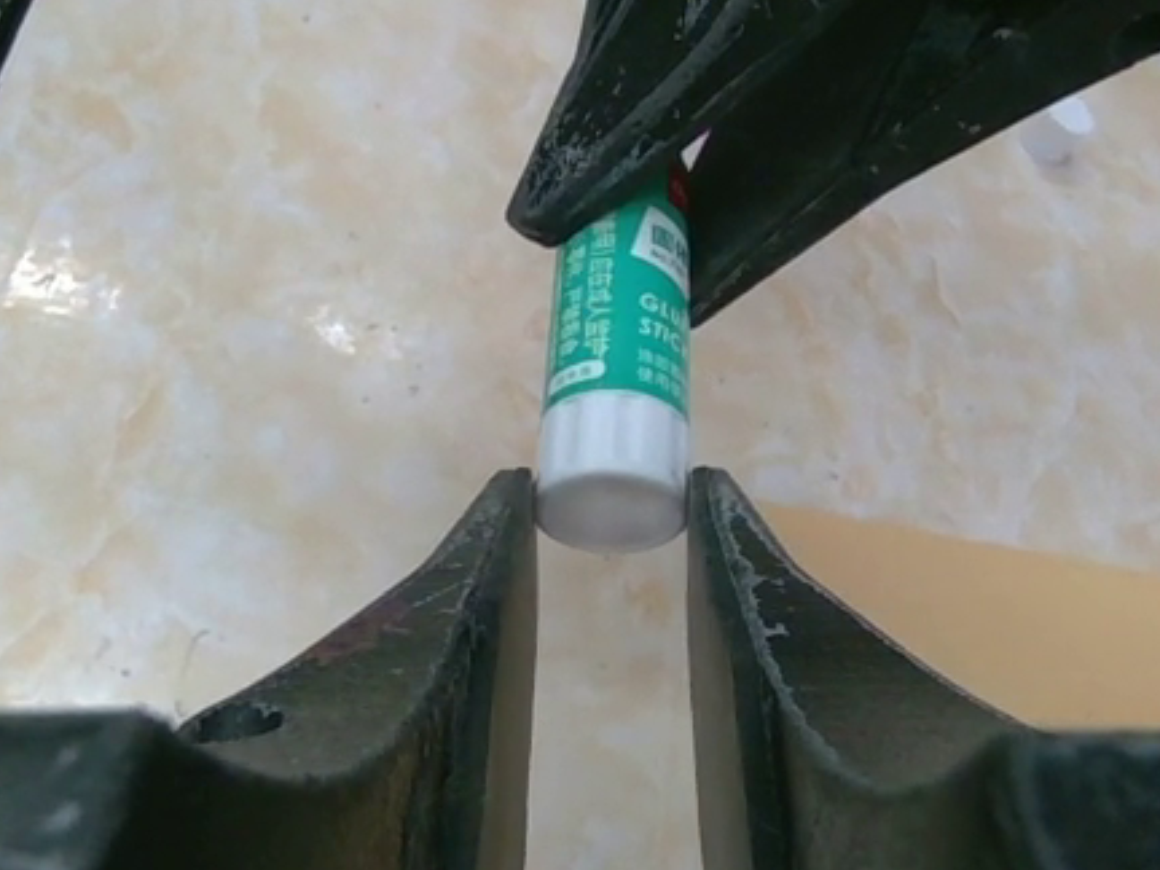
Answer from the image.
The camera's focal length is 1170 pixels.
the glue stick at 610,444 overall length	0.046 m
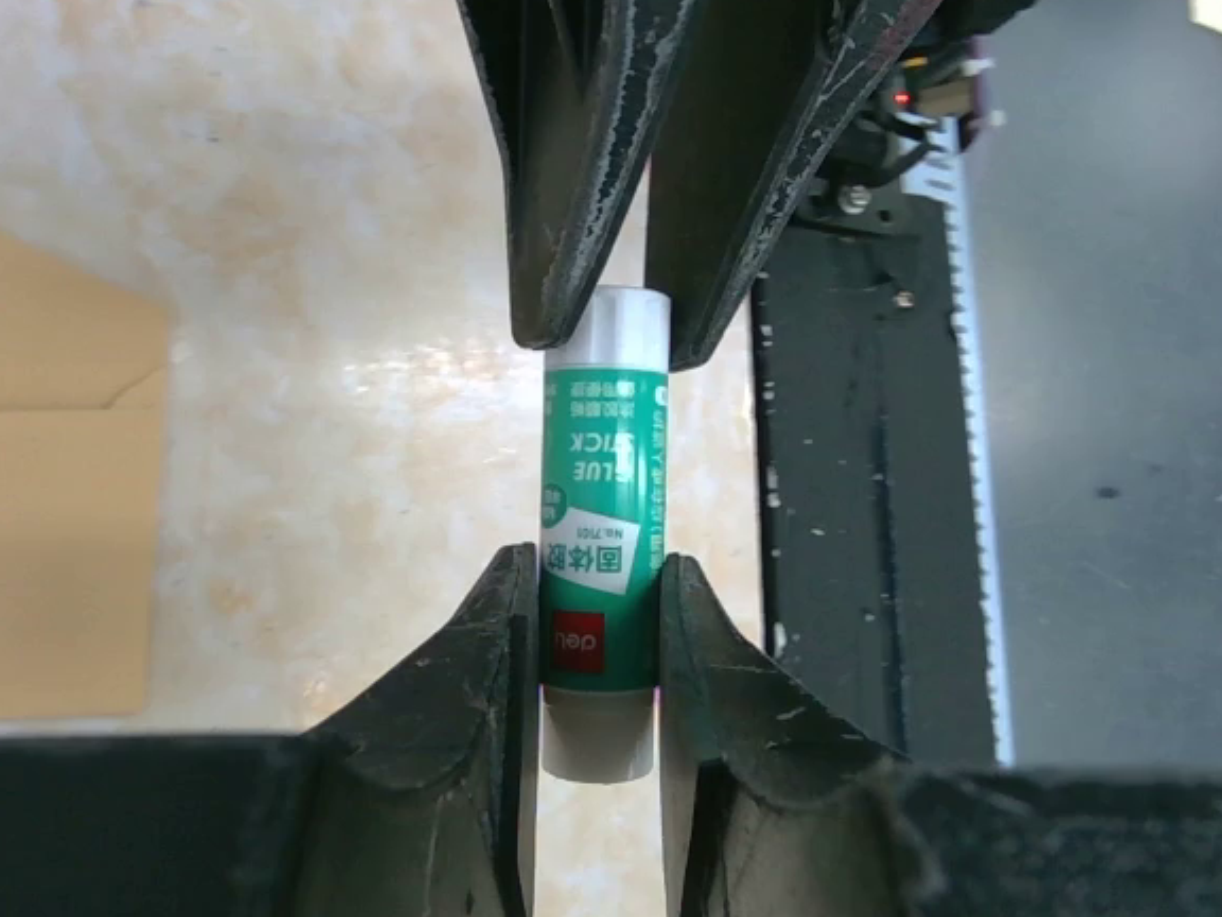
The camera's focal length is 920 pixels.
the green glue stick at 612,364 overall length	0.073 m
